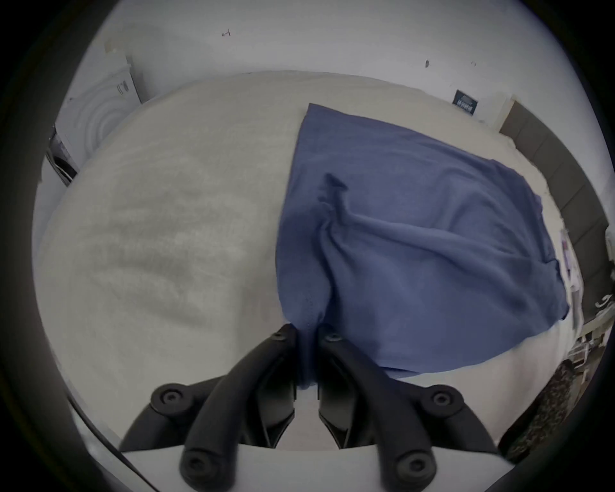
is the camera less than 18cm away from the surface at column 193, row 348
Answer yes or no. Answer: Yes.
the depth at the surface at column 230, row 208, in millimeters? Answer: Somewhere near 154mm.
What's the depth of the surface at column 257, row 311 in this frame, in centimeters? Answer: I'd say 11.6cm.
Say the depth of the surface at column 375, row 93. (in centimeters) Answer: Somewhere near 36.4cm.
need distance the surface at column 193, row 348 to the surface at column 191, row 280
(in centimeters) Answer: About 5.3cm apart.
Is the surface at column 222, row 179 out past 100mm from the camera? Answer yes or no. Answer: Yes.
